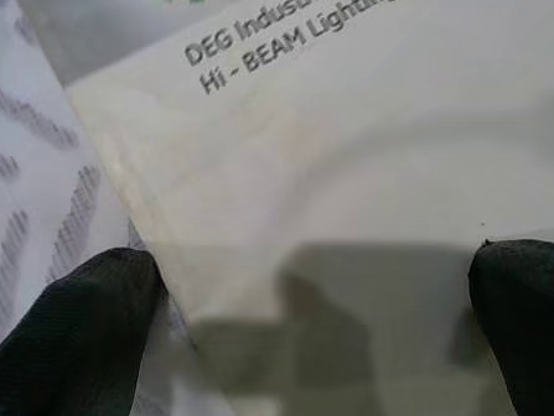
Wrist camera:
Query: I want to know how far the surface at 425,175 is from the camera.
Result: Somewhere near 10.4 centimeters.
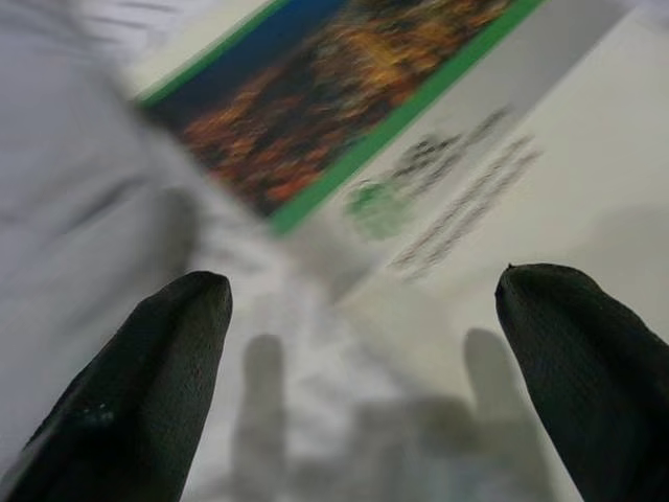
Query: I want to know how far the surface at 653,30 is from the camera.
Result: Somewhere near 19.1 centimeters.
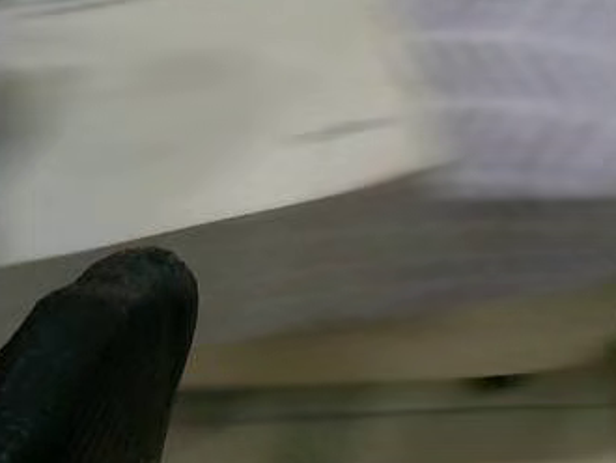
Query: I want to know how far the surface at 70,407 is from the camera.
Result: Somewhere near 6.5 centimeters.
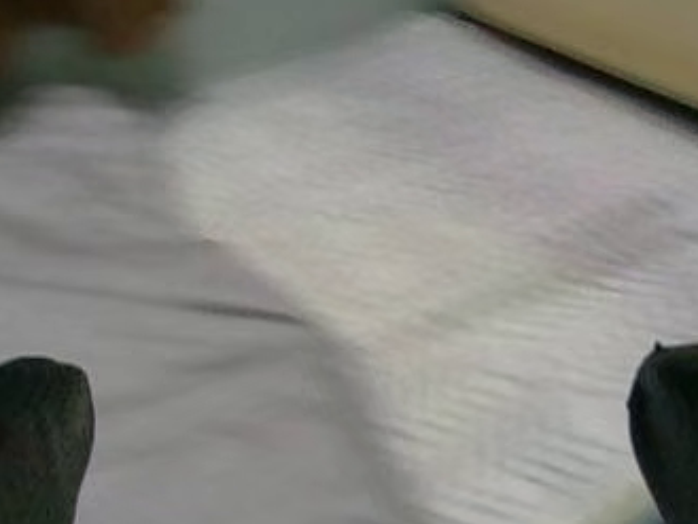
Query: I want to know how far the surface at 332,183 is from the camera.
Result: Somewhere near 76.5 centimeters.
